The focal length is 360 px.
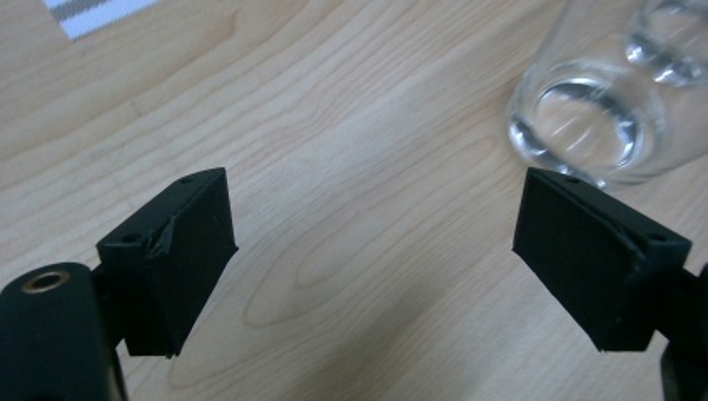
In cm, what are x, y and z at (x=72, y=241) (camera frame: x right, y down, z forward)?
(-10.8, 1.6, 13.8)

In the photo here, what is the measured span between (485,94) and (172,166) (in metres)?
0.145

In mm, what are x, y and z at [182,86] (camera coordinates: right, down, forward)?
(-79, -53, 167)

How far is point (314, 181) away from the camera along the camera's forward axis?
0.498 feet

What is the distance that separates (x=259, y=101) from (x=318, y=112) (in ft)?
0.090

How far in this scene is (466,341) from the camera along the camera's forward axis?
13.1 centimetres

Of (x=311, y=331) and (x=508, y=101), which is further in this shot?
(x=508, y=101)

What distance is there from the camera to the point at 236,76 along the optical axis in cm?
17.1

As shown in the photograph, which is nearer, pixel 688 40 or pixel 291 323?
pixel 291 323

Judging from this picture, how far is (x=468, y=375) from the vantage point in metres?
0.127

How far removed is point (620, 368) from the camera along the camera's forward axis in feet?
0.425

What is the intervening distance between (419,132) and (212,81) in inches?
3.91

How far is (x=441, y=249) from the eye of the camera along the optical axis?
5.64 inches

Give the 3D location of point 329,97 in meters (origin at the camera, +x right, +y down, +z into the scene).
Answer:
(-0.011, -0.048, 0.168)

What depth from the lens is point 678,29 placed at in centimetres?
18.2

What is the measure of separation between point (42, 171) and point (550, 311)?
0.210 m

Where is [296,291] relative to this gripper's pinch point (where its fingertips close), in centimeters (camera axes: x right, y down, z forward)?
(-2.6, 3.8, 2.7)

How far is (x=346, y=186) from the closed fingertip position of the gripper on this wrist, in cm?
4.5

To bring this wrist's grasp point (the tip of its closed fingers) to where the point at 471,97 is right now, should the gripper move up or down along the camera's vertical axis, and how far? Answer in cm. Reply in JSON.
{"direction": "up", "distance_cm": 4.4}

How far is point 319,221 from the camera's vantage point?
145mm

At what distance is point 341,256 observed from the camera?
0.460ft

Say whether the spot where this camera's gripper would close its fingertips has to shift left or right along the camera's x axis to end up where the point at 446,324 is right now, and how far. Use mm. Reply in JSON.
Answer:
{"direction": "right", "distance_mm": 29}

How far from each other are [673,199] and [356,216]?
13.9 centimetres

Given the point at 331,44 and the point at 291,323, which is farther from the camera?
the point at 331,44
